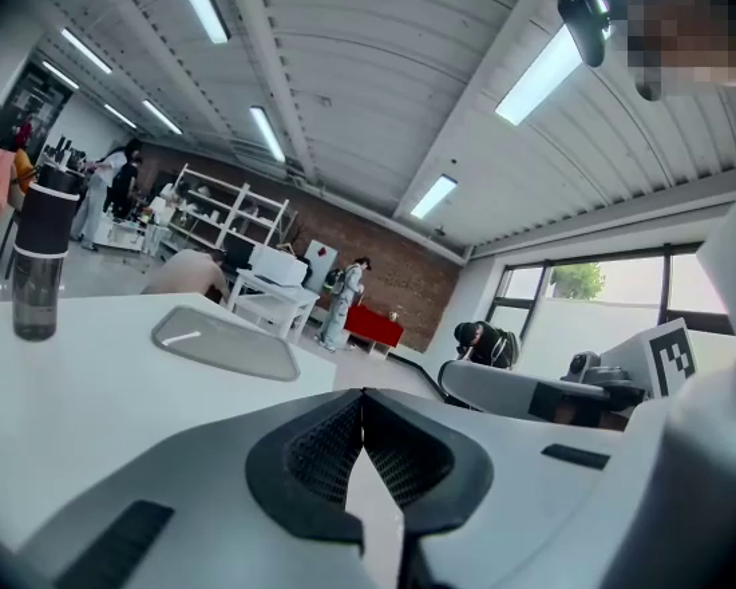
[request] how far away is the surface at (x=285, y=261) from the camera in this shot
[reply] 153 cm.
[request] Tell me how far into the scene the surface at (x=186, y=234) sits, measured from the camera.
[reply] 325 cm.
[request] Estimate the extra distance from the camera to the surface at (x=365, y=323) compared with the surface at (x=340, y=372).
[reply] 124 cm.
[request] distance from the surface at (x=410, y=188) to the surface at (x=386, y=244)?
[reply] 157 cm.
[request] Can you tell me whether the surface at (x=526, y=346) or the surface at (x=386, y=244) is closer to the camera?
[reply] The surface at (x=526, y=346).
